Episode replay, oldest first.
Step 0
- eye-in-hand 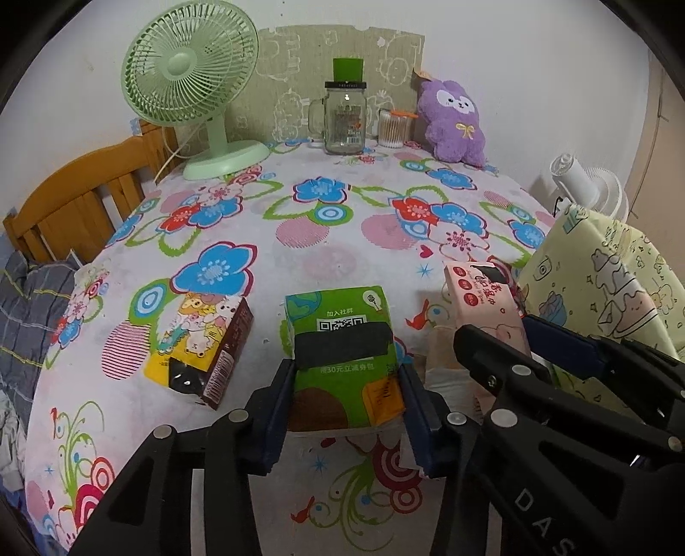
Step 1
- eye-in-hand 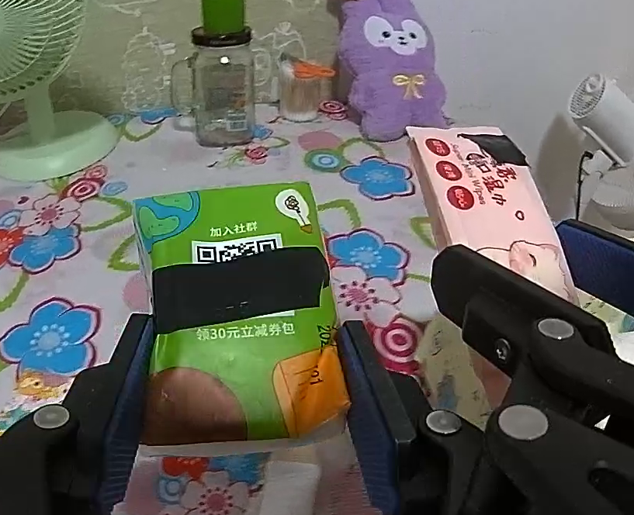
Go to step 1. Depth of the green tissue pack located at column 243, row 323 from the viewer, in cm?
Judging by eye, the green tissue pack located at column 243, row 323 is 10.8 centimetres from the camera.
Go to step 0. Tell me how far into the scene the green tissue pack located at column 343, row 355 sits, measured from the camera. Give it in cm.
Looking through the camera, the green tissue pack located at column 343, row 355 is about 11.0 centimetres away.
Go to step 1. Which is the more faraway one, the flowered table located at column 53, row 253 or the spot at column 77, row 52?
Of the flowered table located at column 53, row 253 and the spot at column 77, row 52, the more remote from the camera is the spot at column 77, row 52.
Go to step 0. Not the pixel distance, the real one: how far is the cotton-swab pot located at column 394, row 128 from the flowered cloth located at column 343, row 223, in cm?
Measured in 3D, the distance from the cotton-swab pot located at column 394, row 128 to the flowered cloth located at column 343, row 223 is 32.9 centimetres.
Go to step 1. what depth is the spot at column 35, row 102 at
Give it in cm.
The spot at column 35, row 102 has a depth from the camera of 47.8 centimetres.
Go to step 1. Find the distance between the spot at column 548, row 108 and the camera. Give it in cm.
The spot at column 548, row 108 lies at roughly 80.6 centimetres from the camera.
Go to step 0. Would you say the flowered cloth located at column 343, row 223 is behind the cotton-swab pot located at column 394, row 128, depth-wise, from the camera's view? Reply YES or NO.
NO
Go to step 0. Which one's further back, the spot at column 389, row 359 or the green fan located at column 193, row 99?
Measured from the camera, the farther of the spot at column 389, row 359 and the green fan located at column 193, row 99 is the green fan located at column 193, row 99.
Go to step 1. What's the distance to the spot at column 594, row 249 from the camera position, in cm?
The estimated depth of the spot at column 594, row 249 from the camera is 12.3 centimetres.
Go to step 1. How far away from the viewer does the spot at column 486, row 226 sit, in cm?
The z-distance from the camera to the spot at column 486, row 226 is 13.0 centimetres.
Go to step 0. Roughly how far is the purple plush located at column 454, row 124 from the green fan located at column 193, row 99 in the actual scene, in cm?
A straight line from the purple plush located at column 454, row 124 to the green fan located at column 193, row 99 would be 44.8 centimetres long.
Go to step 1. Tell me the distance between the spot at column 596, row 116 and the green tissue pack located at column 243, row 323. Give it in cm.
The distance of the spot at column 596, row 116 from the green tissue pack located at column 243, row 323 is about 75.3 centimetres.
